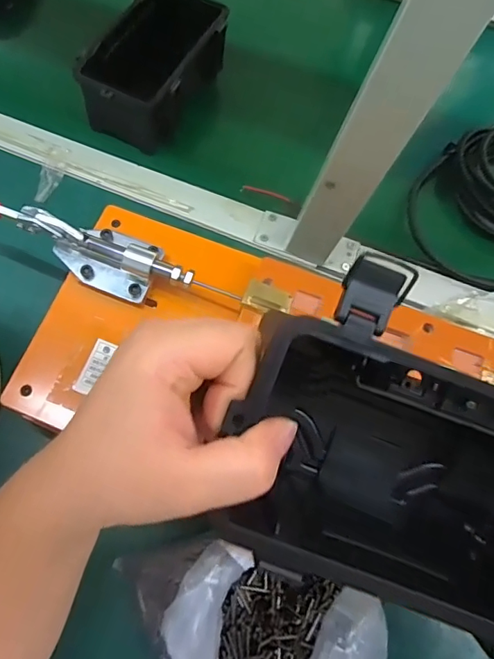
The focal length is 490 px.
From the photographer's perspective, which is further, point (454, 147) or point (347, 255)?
point (454, 147)

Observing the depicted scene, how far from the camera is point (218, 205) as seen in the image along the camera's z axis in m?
0.498

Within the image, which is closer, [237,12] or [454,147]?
[454,147]

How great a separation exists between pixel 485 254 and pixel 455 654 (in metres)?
0.379

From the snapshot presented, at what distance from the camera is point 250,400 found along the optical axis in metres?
0.210

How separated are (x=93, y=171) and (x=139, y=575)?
375 millimetres

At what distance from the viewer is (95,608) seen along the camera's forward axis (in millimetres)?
373

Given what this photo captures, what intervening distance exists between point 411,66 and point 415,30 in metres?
0.021

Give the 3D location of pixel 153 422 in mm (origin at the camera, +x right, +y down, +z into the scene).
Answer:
(-37, 35, 194)

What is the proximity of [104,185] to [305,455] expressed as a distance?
1.129 ft

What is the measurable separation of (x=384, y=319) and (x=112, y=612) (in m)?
0.303

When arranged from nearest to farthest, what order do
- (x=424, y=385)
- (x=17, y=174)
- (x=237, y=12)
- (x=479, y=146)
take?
1. (x=424, y=385)
2. (x=17, y=174)
3. (x=479, y=146)
4. (x=237, y=12)

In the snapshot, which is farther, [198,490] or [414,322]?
[414,322]

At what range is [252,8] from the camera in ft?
3.664

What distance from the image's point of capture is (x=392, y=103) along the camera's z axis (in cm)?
30.1

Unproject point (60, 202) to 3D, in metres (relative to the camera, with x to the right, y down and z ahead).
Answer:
(-0.195, -0.133, 0.481)

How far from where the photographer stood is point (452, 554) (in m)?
0.319

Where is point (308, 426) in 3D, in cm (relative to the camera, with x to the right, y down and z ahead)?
(3.2, 5.2, 29.4)

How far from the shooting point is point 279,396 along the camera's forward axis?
0.285 meters

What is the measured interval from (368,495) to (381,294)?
141mm

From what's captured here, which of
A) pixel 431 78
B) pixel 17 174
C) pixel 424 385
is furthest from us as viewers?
pixel 17 174

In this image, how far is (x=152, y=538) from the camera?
1.274 ft

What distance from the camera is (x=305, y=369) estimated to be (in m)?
0.288
